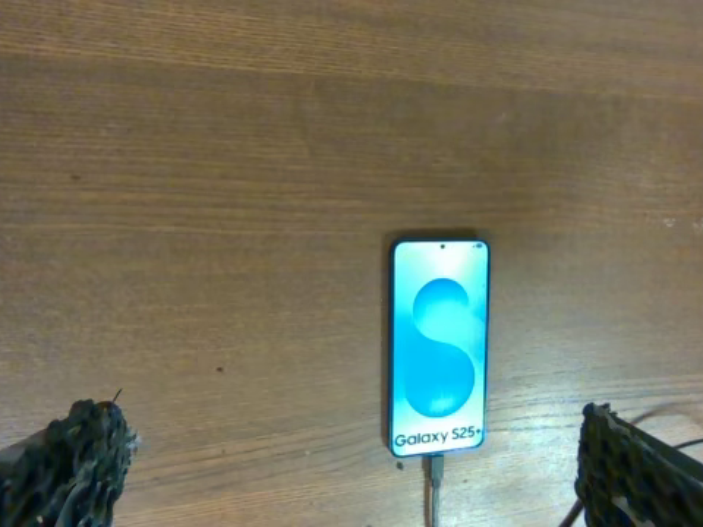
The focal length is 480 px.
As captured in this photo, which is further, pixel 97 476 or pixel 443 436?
pixel 443 436

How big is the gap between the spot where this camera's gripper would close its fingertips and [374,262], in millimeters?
241

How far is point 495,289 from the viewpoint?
1.181ft

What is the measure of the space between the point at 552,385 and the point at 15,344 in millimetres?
378

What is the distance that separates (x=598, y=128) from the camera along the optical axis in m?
0.372

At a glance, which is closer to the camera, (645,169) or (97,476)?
(97,476)

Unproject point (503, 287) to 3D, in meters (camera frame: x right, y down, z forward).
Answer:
(0.116, 0.018, 0.361)

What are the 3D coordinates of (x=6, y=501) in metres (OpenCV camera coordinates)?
(-0.047, 0.032, 0.065)

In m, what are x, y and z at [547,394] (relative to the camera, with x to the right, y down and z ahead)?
(0.159, 0.106, 0.380)

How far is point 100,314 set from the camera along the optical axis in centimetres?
29.1

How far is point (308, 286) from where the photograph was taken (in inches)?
12.70

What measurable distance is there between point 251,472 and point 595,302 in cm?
29.7

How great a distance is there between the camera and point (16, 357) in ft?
0.924

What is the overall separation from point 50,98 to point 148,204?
0.257 feet

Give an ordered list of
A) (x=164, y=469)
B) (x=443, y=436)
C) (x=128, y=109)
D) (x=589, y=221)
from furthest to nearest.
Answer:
(x=589, y=221) > (x=443, y=436) > (x=164, y=469) > (x=128, y=109)

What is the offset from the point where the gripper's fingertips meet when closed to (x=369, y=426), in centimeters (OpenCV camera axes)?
(1.2, 8.4, 24.8)

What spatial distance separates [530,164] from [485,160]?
1.54 inches

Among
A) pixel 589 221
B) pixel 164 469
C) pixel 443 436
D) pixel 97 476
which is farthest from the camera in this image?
pixel 589 221

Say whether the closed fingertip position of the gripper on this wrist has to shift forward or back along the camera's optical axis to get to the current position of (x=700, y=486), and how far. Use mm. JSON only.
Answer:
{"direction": "back", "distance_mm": 32}

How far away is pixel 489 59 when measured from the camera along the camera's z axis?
1.125ft

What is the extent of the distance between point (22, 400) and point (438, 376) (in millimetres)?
265

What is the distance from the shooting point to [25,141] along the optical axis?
0.274 m

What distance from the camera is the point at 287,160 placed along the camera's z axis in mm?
312

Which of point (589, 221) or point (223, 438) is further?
point (589, 221)

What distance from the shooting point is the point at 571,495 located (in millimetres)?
396

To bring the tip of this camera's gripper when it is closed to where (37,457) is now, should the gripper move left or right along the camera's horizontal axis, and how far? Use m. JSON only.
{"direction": "left", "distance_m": 0.049}

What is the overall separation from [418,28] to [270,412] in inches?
11.11
